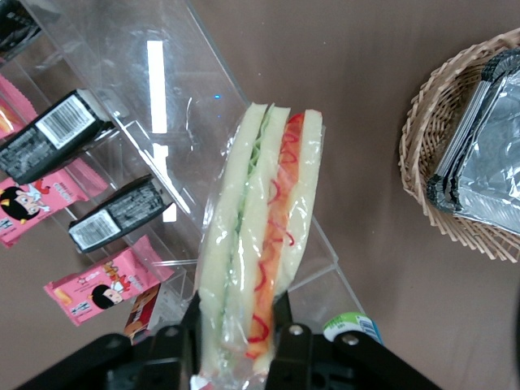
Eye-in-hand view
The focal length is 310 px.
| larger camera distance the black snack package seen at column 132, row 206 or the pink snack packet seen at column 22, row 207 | The pink snack packet. |
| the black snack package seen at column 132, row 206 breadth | 3 cm. |
